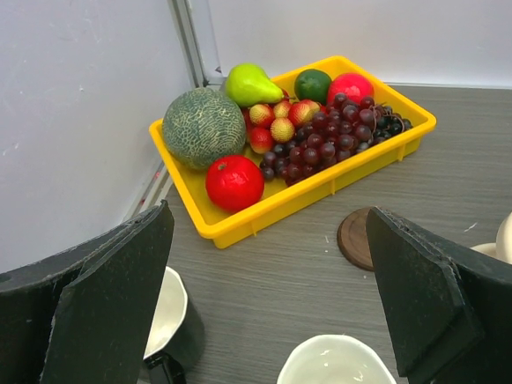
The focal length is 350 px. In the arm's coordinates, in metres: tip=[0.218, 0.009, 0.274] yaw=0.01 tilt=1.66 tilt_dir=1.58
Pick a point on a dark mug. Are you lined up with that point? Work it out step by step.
Dark mug: pixel (175, 342)
Going straight down, the gripper lands at: (293, 383)
Gap right in the image ≈ -0.092 m
Gap up in the image ≈ 0.008 m
Image right, in the arm's axes = (cos(yaw), sin(yaw)) = (cos(0.01), sin(0.01)) = (1.000, 0.010)
Image up, in the arm's axes = (-sin(yaw), cos(yaw)) = (-0.010, 1.000)
Move = gap right × image right + gap up × image up = -0.092 × (1.000, 0.010) + 0.008 × (-0.010, 1.000) = (-0.092, 0.007) m
Goal = tip + move = (0.218, 0.009) + (-0.092, 0.007) = (0.126, 0.016) m
Length of the move = √((-0.092)² + 0.007²) = 0.092 m
Lined up (within 0.02 m)? 0.092 ≥ 0.02, so no
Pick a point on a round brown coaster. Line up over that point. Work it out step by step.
Round brown coaster: pixel (352, 239)
Going straight down, the gripper lands at: (293, 383)
Gap right in the image ≈ 0.079 m
Gap up in the image ≈ 0.152 m
Image right, in the arm's axes = (cos(yaw), sin(yaw)) = (cos(0.01), sin(0.01)) = (1.000, 0.010)
Image up, in the arm's axes = (-sin(yaw), cos(yaw)) = (-0.010, 1.000)
Move = gap right × image right + gap up × image up = 0.079 × (1.000, 0.010) + 0.152 × (-0.010, 1.000) = (0.077, 0.153) m
Goal = tip + move = (0.218, 0.009) + (0.077, 0.153) = (0.295, 0.162) m
Length of the move = √(0.077² + 0.153²) = 0.171 m
Lined up to begin with (within 0.02 m)? 0.171 ≥ 0.02, so no
